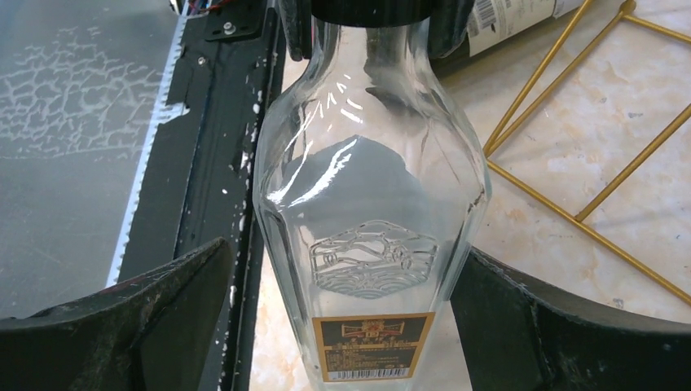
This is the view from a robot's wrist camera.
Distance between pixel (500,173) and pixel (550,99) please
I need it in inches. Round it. 3
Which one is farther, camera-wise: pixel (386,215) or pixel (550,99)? pixel (550,99)
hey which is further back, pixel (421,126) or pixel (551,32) pixel (551,32)
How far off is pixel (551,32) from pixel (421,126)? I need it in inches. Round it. 13
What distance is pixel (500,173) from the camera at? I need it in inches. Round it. 11
